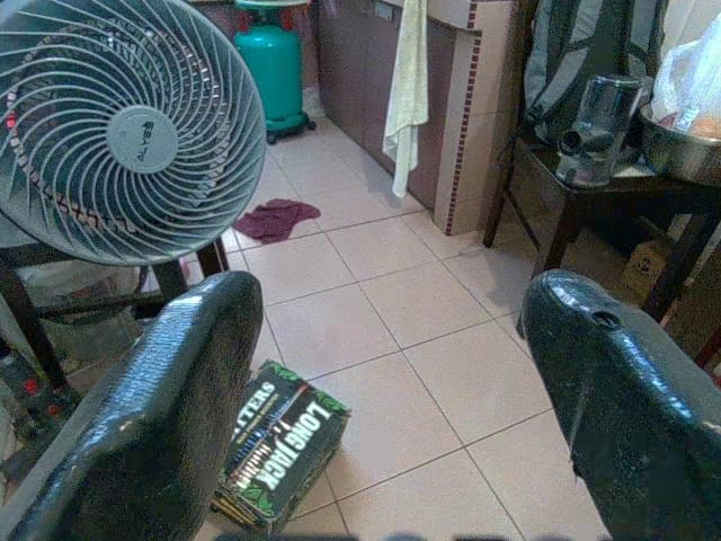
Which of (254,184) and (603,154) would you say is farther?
(603,154)

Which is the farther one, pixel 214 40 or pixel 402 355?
pixel 402 355

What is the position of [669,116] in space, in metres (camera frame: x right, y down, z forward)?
(0.609, -0.305, 0.909)

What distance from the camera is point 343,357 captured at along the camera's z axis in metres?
1.043

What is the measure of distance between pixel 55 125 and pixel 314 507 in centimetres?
70.9

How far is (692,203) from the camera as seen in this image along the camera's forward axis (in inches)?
36.98

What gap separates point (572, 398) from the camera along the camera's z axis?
8.0 cm

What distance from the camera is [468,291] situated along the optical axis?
123.1 cm

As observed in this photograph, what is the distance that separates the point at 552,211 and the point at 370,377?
52.2 cm

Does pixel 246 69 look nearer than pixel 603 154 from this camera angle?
Yes

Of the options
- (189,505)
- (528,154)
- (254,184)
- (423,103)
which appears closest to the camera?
(189,505)

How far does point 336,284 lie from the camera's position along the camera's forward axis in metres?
1.226

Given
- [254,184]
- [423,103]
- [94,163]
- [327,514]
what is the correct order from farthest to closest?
[423,103] > [327,514] > [254,184] > [94,163]

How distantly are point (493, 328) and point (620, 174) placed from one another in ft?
1.455

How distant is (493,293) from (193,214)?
3.072 ft

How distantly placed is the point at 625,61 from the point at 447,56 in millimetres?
425

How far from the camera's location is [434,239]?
1.394 metres

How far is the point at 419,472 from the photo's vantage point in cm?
85.5

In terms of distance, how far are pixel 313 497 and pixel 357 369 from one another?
11.27 inches

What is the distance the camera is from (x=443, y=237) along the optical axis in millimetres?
1406

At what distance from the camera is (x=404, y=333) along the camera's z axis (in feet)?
3.636

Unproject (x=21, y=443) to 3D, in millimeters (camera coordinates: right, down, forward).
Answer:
(-610, 310, 815)

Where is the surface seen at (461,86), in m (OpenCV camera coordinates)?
(0.254, -0.479, 1.196)
